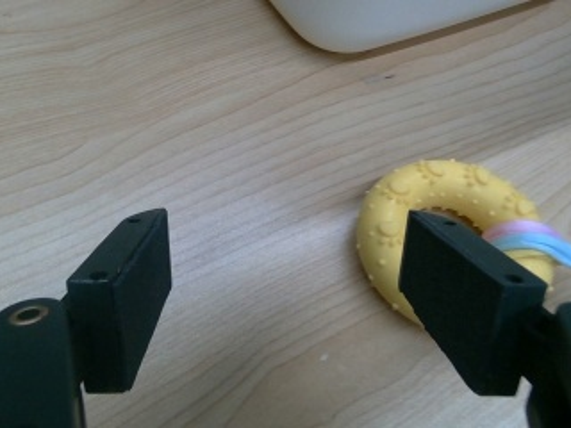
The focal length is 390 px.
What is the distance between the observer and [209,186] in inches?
6.39

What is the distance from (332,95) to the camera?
0.195 m

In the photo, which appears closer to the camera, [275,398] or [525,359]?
[525,359]

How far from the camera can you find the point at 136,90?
0.182m

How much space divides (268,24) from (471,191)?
0.460 ft

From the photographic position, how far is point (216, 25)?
0.210 meters

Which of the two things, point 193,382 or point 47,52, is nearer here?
point 193,382

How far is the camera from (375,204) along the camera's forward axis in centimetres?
14.6

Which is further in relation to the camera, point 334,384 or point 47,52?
point 47,52

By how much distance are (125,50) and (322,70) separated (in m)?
0.102

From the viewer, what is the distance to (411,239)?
9.8cm

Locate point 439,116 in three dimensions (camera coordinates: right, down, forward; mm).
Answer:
(75, -48, 198)

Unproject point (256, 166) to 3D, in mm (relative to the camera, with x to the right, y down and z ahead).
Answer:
(-13, -21, 170)

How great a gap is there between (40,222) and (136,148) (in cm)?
5.0

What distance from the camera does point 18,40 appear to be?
0.617ft

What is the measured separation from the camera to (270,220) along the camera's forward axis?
15.9 centimetres

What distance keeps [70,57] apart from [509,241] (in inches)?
8.35

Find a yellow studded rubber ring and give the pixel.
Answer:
(407, 209)
